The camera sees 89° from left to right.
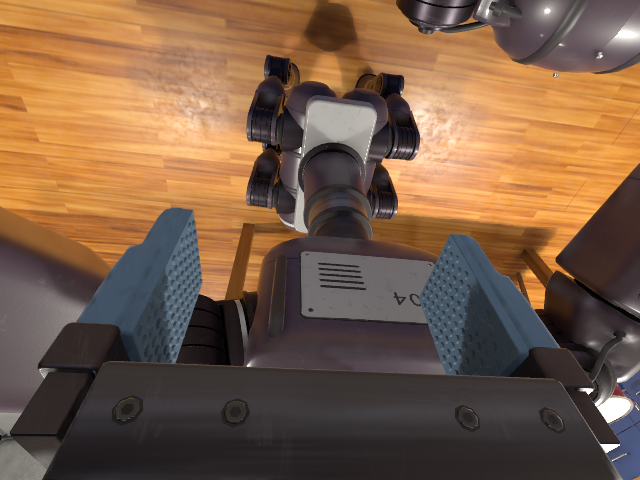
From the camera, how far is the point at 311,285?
1.295 feet

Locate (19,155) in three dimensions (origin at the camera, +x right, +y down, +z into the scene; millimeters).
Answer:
(-1374, -387, 1486)

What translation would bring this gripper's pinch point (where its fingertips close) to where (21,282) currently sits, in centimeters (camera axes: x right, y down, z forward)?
(-17.7, 1.7, 6.1)

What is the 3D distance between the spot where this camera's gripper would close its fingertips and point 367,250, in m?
0.368

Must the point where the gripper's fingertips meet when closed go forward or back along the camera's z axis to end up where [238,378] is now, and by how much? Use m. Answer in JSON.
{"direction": "back", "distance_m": 0.070}

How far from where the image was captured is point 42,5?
115.0 cm

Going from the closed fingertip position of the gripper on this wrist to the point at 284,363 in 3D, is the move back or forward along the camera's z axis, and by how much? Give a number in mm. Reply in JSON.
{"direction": "forward", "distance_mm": 183}

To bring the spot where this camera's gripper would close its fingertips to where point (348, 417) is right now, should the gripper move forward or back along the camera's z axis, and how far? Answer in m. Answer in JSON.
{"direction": "back", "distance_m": 0.072}

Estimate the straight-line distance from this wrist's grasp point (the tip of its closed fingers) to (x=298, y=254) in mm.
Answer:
327

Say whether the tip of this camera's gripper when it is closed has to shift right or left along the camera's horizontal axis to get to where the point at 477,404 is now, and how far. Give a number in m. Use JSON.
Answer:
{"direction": "right", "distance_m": 0.031}

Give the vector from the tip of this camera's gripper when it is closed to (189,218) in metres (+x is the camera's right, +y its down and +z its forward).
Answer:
(-0.044, -0.015, -0.021)

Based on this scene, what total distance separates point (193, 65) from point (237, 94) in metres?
0.190

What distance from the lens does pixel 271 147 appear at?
3.794 feet

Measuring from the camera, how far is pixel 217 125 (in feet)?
4.709

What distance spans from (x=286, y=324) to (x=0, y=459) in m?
3.153

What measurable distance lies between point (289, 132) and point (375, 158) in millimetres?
264

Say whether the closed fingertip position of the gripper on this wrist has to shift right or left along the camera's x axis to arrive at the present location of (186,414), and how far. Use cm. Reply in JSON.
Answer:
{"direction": "left", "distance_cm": 2.3}

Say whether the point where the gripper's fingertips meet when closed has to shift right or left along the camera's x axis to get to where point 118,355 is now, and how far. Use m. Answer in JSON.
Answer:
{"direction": "left", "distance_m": 0.046}

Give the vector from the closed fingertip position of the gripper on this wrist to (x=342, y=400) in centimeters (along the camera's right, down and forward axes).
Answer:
(0.4, 2.2, -7.0)

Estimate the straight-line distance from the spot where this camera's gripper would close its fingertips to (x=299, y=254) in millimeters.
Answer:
326
